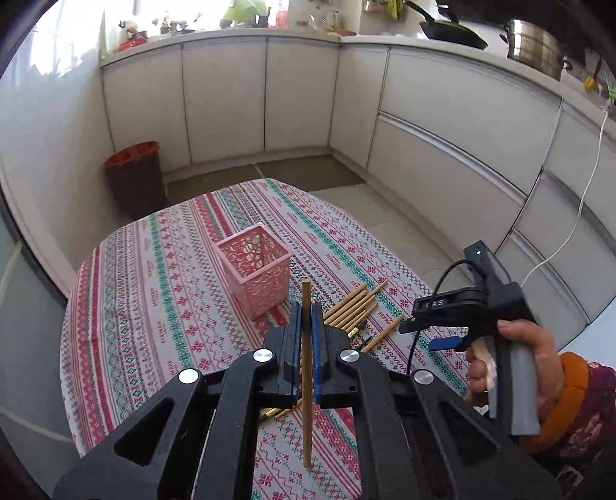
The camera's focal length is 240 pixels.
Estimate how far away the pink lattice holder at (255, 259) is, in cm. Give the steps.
Real size ≈ 11.4 cm
Opposite edges: (242, 230), (277, 304)
Size in the image = √((277 - 242)² + (304 - 230)²) = 82 px
Depth = focal length × real size / size in the image = 240 × 11.4 / 82 = 33.4 cm
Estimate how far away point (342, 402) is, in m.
0.07
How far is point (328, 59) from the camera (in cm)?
94.2
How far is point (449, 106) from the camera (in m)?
0.58
